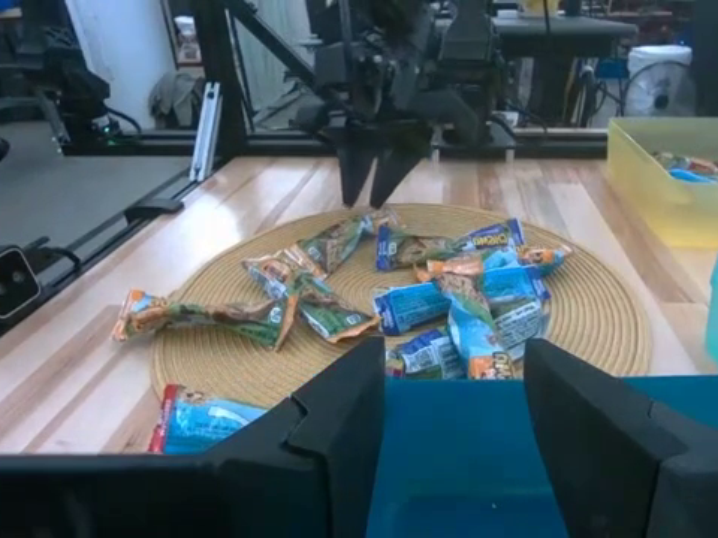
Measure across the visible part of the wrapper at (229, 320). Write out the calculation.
Physical size ~ 12.4 cm
Edges: (120, 316), (291, 323)
Size in the image = sqrt((291 - 120)**2 + (323 - 316)**2) = 171 px
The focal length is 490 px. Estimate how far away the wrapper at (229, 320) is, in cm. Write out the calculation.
Distance from the camera = focal length * physical size / size in the image = 490 * 12.4 / 171 = 35.5 cm
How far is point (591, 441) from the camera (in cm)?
7.4
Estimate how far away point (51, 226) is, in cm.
55.0
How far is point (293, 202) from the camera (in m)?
0.582
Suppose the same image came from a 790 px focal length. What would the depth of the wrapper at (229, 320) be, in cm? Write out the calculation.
Distance from the camera = focal length * physical size / size in the image = 790 * 12.4 / 171 = 57.3 cm
